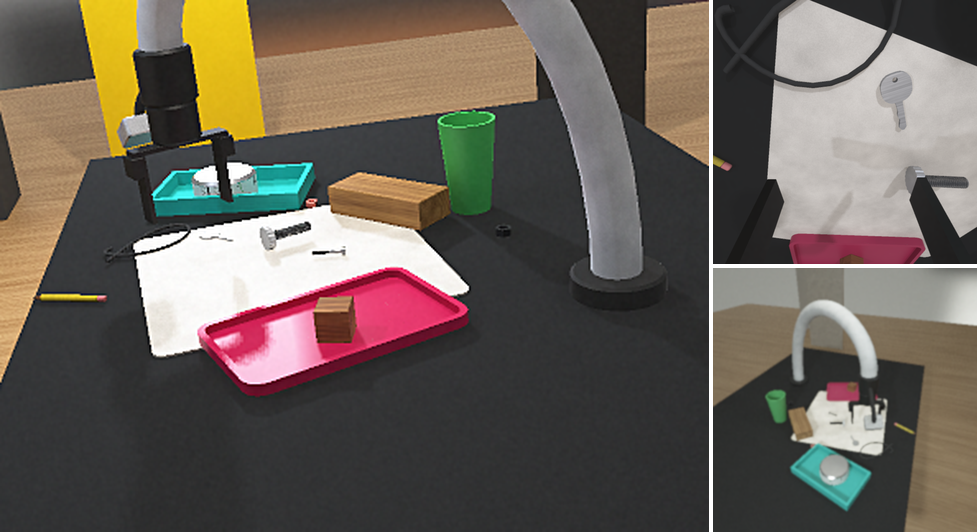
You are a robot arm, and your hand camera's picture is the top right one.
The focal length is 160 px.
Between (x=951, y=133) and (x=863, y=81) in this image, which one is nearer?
(x=863, y=81)

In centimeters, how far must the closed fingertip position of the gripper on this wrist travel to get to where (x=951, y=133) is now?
11.4

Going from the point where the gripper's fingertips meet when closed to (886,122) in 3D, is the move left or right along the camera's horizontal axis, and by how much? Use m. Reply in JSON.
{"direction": "right", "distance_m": 0.036}

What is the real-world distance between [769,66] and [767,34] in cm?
2.0

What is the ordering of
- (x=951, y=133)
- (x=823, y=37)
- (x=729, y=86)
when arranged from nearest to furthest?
(x=823, y=37), (x=729, y=86), (x=951, y=133)

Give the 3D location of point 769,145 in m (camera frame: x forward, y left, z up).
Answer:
(0.156, 0.074, -0.013)

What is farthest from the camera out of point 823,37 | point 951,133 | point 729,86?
point 951,133

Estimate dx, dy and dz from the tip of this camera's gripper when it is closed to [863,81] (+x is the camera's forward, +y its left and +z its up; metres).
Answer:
(0.016, -0.013, 0.077)

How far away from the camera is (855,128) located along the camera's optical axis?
145 millimetres

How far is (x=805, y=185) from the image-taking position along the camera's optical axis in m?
0.191

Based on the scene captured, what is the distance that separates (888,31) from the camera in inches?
3.95

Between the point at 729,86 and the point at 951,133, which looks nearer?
the point at 729,86

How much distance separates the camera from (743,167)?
176mm

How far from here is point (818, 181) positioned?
18.7cm

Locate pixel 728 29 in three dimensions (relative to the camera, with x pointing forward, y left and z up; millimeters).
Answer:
(104, 76, 67)

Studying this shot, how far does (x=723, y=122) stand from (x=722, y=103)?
20 mm

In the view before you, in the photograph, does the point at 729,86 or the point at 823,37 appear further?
the point at 729,86

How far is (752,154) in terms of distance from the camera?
166mm

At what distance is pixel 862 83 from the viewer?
122 mm

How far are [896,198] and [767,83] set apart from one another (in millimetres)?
194

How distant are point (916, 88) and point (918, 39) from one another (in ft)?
0.110

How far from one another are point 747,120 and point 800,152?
0.056 m

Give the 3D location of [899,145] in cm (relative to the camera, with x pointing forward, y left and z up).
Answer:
(15.6, -5.3, -1.3)

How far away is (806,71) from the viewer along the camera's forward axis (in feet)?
0.385

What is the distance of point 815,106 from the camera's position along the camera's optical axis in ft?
0.436
